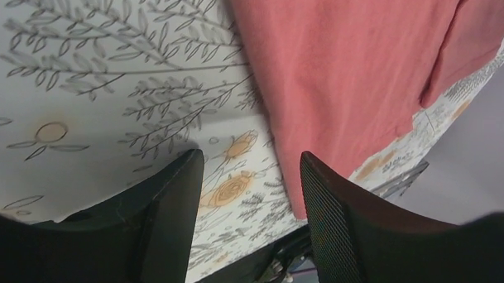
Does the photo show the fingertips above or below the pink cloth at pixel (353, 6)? below
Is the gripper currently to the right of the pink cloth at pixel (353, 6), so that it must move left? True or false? false
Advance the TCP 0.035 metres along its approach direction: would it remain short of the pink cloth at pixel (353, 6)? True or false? true
